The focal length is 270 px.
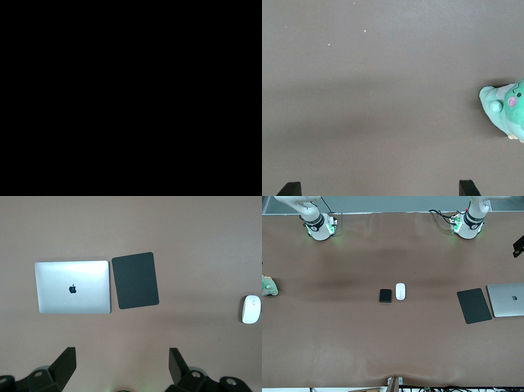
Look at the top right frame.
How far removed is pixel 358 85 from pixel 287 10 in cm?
22.0

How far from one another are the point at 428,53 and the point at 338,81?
212mm

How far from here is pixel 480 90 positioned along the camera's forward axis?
607mm

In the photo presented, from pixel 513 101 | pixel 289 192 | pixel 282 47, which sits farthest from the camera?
pixel 282 47

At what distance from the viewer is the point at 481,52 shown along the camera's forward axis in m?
0.588

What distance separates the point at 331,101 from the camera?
2.014ft

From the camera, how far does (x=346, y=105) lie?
0.616 m

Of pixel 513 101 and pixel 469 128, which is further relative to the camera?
pixel 469 128

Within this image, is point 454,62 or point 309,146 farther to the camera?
point 309,146

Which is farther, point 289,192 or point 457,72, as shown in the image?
point 457,72

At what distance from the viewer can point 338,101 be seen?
2.013 feet

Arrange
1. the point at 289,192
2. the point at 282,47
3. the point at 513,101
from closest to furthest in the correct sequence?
the point at 289,192, the point at 513,101, the point at 282,47

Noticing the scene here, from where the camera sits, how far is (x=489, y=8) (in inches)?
22.29

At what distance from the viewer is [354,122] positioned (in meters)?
0.625

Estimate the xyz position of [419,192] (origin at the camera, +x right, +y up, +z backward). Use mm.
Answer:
(65, -233, -666)

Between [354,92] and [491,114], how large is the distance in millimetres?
301

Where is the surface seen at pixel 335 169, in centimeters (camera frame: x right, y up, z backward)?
(-13.8, -17.2, -65.2)

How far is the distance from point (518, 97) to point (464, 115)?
17.6 centimetres

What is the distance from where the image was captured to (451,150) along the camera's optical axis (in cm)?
64.1

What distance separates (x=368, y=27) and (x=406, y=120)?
0.227 metres

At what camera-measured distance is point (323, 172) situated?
654 millimetres

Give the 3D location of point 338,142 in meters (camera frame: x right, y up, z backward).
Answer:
(-0.127, -0.105, -0.636)

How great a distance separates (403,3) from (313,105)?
0.304m
